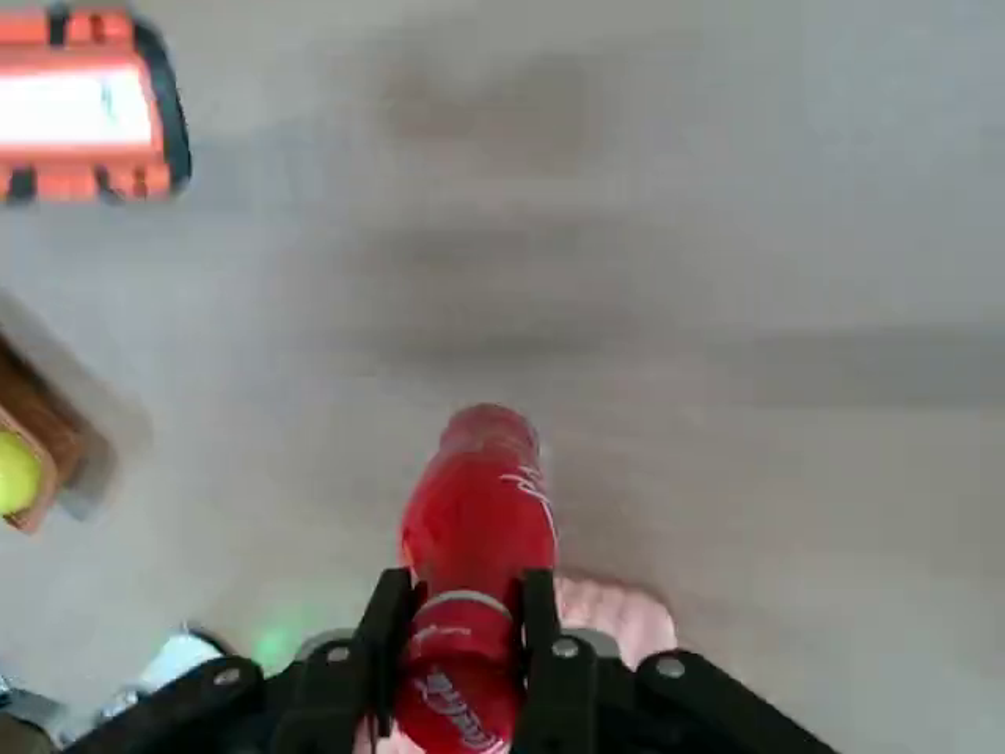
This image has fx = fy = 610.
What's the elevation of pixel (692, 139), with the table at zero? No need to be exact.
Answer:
Around 0.00 m
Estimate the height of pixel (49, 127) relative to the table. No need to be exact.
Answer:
Around 0.27 m
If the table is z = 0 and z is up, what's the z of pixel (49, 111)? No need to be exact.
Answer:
Around 0.27 m
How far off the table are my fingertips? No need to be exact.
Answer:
Around 0.34 m
